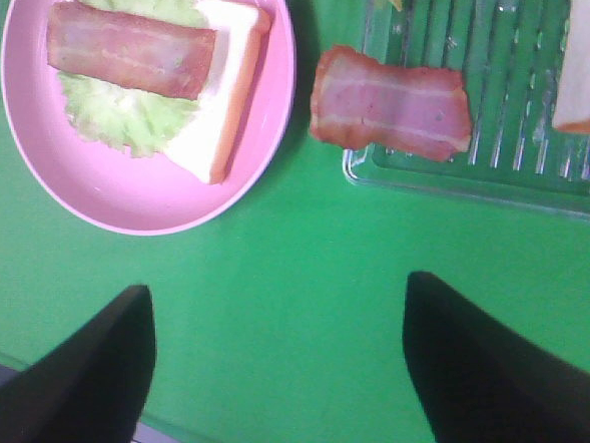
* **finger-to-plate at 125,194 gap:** 0.251 m
